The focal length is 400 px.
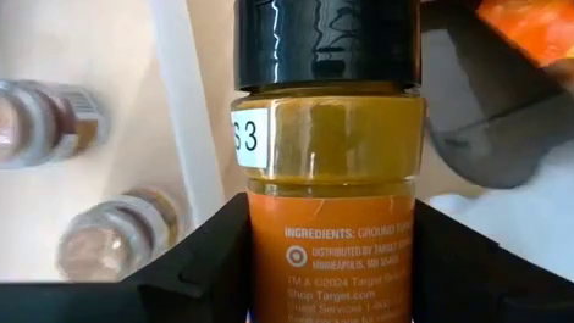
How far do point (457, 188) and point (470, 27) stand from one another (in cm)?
8.2

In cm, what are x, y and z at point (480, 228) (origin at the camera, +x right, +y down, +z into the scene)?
(9.6, 3.3, 20.0)

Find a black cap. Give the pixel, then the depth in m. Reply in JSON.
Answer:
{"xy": [329, 34], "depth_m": 0.076}

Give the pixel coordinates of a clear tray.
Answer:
(164, 67)

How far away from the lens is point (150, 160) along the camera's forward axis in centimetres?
22.2

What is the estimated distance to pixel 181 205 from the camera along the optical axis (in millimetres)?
220

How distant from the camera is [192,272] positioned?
6.5 cm

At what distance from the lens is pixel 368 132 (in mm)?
76

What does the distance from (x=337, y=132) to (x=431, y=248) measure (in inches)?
1.19

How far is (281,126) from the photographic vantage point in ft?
0.256

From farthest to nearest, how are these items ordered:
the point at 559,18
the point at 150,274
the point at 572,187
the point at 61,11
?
the point at 61,11
the point at 572,187
the point at 559,18
the point at 150,274

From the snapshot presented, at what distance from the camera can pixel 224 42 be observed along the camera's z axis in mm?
212

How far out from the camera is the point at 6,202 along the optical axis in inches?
9.15

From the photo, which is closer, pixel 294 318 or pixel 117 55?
pixel 294 318

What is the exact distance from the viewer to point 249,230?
0.088 m

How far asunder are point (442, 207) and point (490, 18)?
0.307ft

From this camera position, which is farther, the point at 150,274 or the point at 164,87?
the point at 164,87

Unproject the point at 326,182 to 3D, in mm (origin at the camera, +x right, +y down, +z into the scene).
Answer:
(8, 4, 77)
